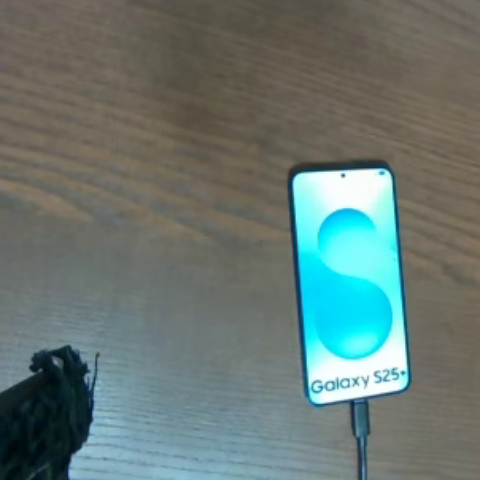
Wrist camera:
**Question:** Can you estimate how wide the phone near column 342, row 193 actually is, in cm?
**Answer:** 7.4

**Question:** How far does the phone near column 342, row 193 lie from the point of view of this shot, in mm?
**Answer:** 355

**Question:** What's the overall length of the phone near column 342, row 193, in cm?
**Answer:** 16.1

